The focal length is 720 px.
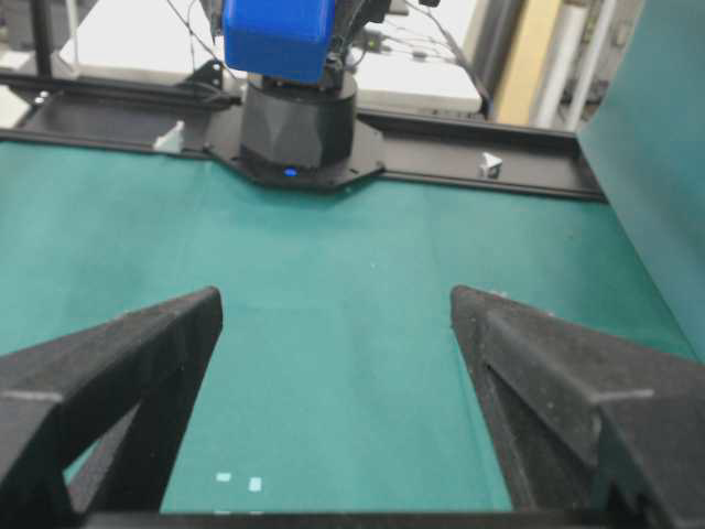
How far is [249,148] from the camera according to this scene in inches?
29.45

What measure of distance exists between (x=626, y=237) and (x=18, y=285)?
601 mm

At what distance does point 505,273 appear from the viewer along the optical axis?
678 mm

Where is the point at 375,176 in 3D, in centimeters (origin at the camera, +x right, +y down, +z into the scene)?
(3.0, -10.5, 76.7)

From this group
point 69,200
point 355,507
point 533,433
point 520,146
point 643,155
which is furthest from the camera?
point 520,146

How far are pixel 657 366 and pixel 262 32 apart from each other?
0.747 feet

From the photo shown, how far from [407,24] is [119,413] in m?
1.25

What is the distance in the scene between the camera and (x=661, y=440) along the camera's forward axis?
0.260ft

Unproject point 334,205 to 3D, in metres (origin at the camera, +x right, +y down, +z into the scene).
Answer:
(-0.013, -0.070, 0.725)

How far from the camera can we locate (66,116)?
2.526ft

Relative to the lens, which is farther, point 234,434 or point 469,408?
point 469,408

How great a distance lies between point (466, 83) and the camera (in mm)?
1099

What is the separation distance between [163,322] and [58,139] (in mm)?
670

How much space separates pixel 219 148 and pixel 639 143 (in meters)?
0.44

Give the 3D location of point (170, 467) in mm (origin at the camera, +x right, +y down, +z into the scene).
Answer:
(-31, 34, 127)

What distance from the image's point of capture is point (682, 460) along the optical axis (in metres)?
0.08

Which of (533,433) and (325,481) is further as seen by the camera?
(325,481)

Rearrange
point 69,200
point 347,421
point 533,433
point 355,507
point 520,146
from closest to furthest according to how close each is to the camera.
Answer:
point 533,433 → point 355,507 → point 347,421 → point 69,200 → point 520,146

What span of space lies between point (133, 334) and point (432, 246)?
59.4 cm

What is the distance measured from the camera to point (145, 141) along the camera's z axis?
0.76m

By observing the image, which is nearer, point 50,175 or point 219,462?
point 219,462

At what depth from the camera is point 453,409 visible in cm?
53.1

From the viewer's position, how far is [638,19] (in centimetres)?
79.4
